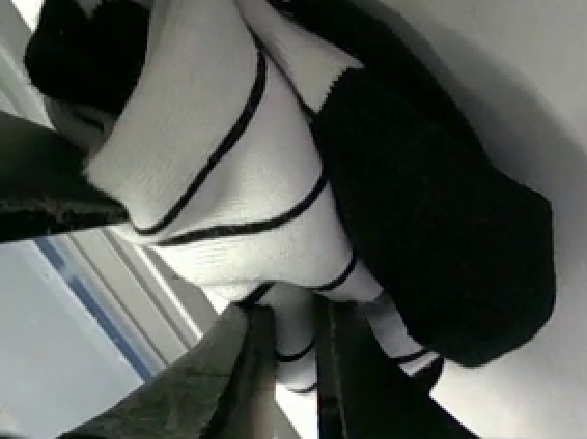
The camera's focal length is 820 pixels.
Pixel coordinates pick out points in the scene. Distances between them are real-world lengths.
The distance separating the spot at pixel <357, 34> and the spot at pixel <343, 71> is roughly 0.4 in.
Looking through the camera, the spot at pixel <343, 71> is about 4.1 in away.
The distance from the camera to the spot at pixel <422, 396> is 3.5 in.
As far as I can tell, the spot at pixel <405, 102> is 4.3 in from the camera.
